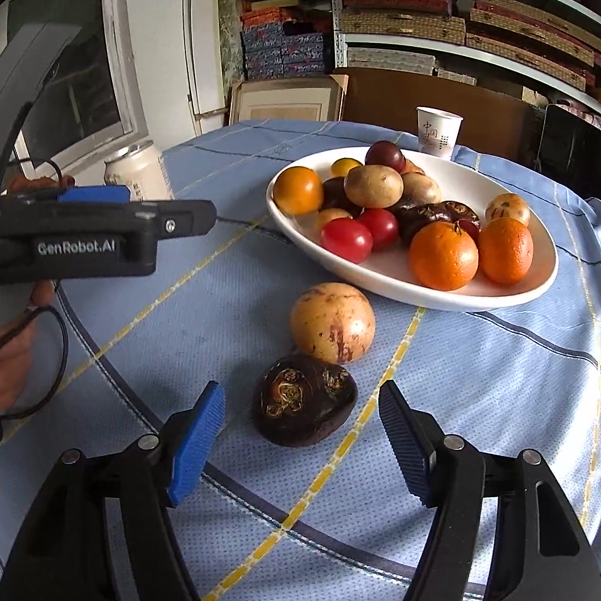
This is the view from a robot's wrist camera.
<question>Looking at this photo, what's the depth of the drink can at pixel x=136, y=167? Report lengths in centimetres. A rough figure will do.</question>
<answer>The camera is 20 cm from the drink can at pixel x=136, y=167.</answer>
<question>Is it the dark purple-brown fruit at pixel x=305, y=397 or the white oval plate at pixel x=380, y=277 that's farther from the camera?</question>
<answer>That's the white oval plate.</answer>
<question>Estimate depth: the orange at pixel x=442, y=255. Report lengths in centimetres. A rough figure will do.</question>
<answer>Depth: 15 cm.</answer>
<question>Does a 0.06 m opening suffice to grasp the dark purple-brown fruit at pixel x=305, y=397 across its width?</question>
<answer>yes</answer>
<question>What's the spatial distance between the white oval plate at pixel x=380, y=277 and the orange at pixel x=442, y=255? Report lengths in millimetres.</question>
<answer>Around 45 mm.</answer>
